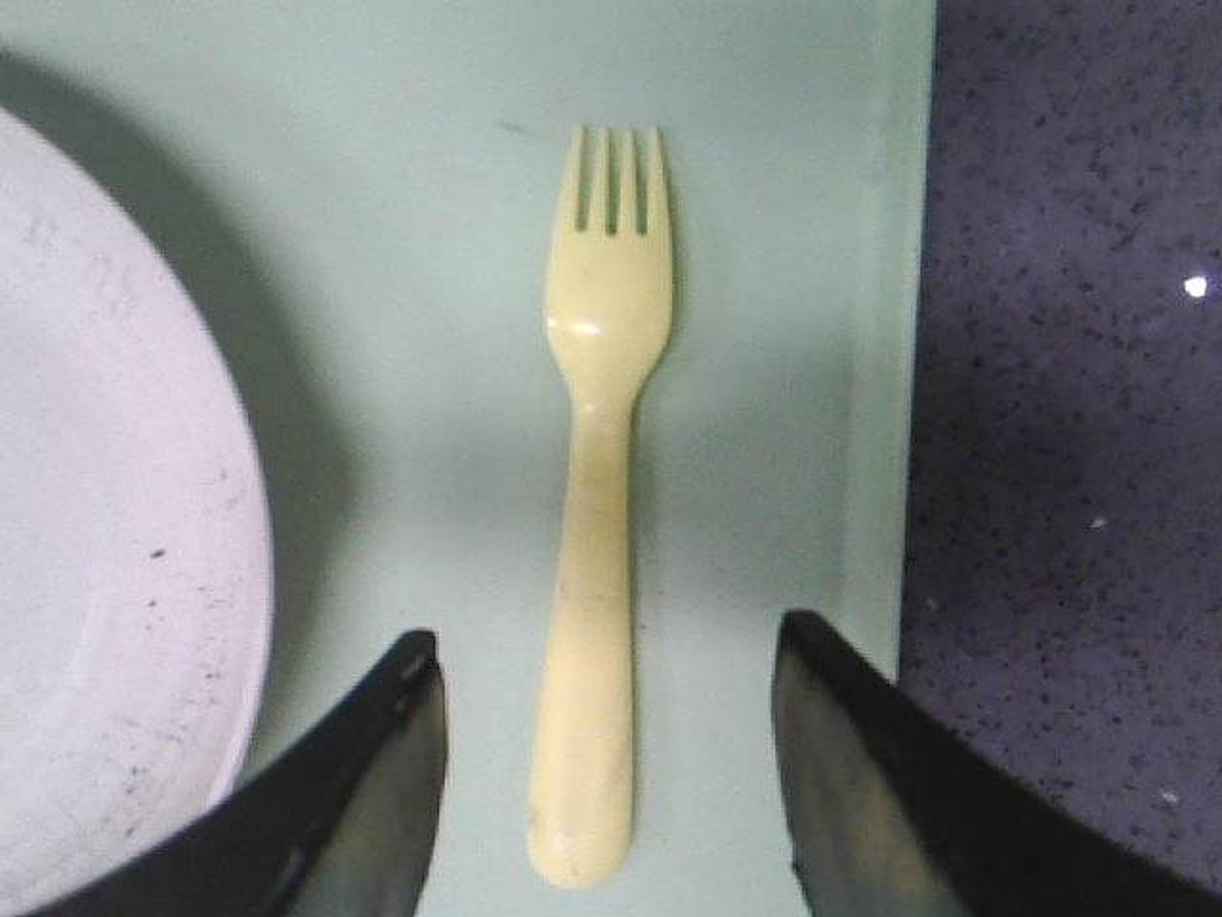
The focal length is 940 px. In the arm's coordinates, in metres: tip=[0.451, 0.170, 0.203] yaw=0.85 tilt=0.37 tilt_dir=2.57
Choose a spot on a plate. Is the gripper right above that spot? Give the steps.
Plate: at (134, 516)
Going straight down, the gripper lands at: (647, 588)
Offset right in the image ≈ -0.104 m
Offset up in the image ≈ 0.019 m
Image right, in the arm's axes = (cos(yaw), sin(yaw)) = (cos(0.85), sin(0.85)) = (0.660, 0.751)
Image up, in the arm's axes = (-sin(yaw), cos(yaw)) = (-0.751, 0.660)
Move = offset right * image right + offset up * image up = -0.104 * (0.660, 0.751) + 0.019 * (-0.751, 0.660) = (-0.083, -0.066) m
New position = tip + move = (0.451, 0.170) + (-0.083, -0.066) = (0.368, 0.104) m
Length of the move = sqrt((-0.083)^2 + (-0.066)^2) = 0.106 m
Lined up (within 0.02 m)? 0.106 >= 0.02, so no
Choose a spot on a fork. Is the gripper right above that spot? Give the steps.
Fork: at (608, 268)
Going straight down, the gripper lands at: (647, 588)
Offset right in the image ≈ -0.006 m
Offset up in the image ≈ 0.068 m
Image right, in the arm's axes = (cos(yaw), sin(yaw)) = (cos(0.85), sin(0.85)) = (0.660, 0.751)
Image up, in the arm's axes = (-sin(yaw), cos(yaw)) = (-0.751, 0.660)
Move = offset right * image right + offset up * image up = -0.006 * (0.660, 0.751) + 0.068 * (-0.751, 0.660) = (-0.055, 0.040) m
New position = tip + move = (0.451, 0.170) + (-0.055, 0.040) = (0.396, 0.210) m
Length of the move = sqrt((-0.055)^2 + 0.040^2) = 0.068 m
Lined up (within 0.02 m)? 0.068 >= 0.02, so no
